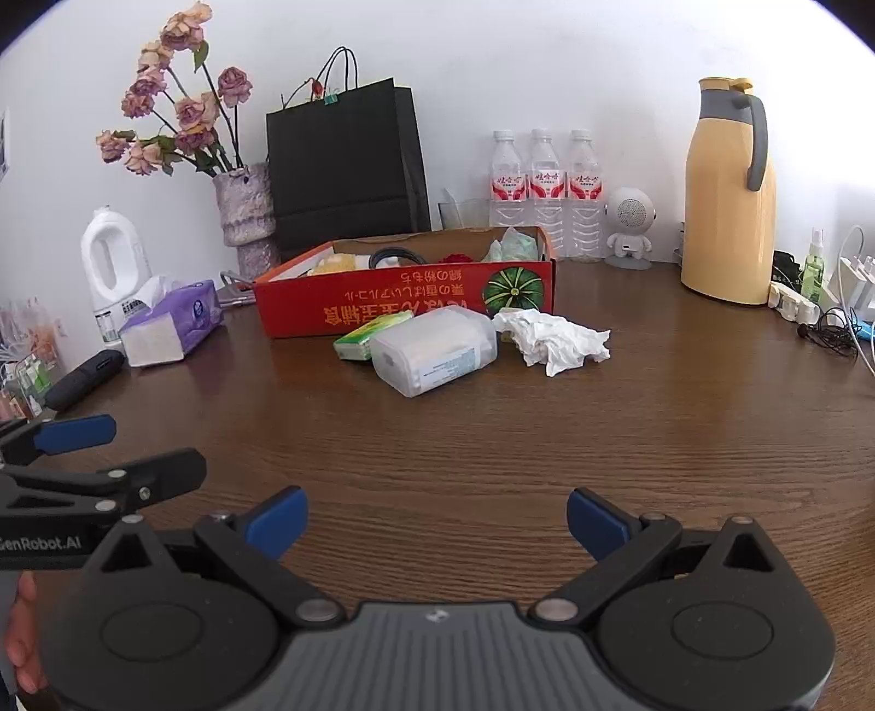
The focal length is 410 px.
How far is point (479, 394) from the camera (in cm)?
30.0
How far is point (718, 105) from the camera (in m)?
0.326
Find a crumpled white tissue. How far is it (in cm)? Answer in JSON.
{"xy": [553, 339], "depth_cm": 31.6}
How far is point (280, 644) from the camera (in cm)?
4.7
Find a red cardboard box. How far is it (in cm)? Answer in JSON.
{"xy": [405, 302], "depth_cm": 39.8}
